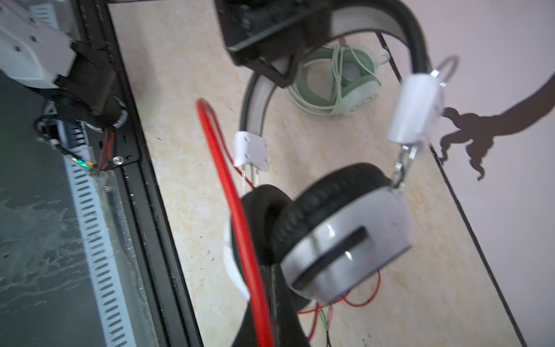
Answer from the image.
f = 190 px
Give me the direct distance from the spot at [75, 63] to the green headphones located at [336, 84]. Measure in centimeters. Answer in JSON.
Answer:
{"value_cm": 45.8}
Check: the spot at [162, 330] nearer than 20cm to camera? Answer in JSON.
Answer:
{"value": false}
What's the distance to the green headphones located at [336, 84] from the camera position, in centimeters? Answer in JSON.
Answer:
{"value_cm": 45.3}
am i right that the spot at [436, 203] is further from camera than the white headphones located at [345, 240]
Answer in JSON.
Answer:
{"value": true}
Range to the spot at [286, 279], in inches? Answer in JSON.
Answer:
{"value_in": 4.9}
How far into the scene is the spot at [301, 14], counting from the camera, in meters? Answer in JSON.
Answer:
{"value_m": 0.110}
